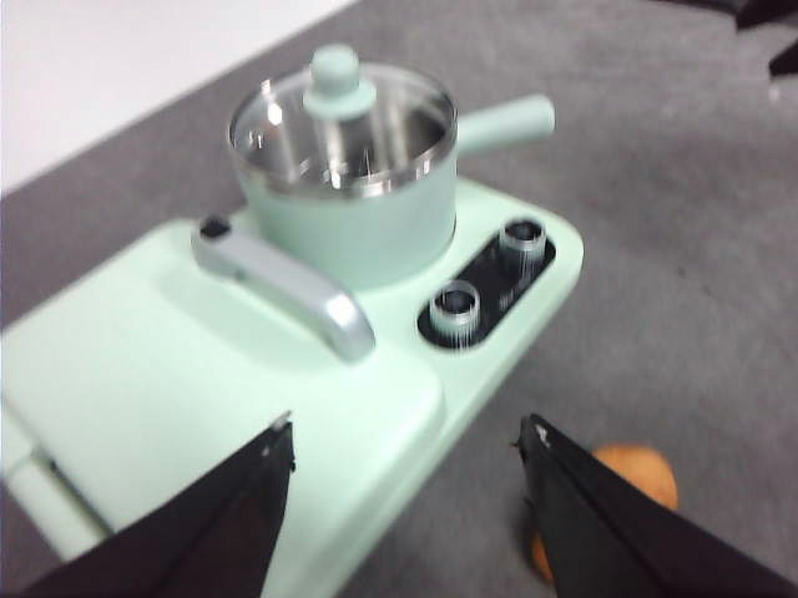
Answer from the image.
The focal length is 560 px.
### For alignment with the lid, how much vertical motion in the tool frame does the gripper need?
Up by 0.052 m

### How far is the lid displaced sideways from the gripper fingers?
Left by 0.052 m

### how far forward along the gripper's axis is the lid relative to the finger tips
About 0.285 m

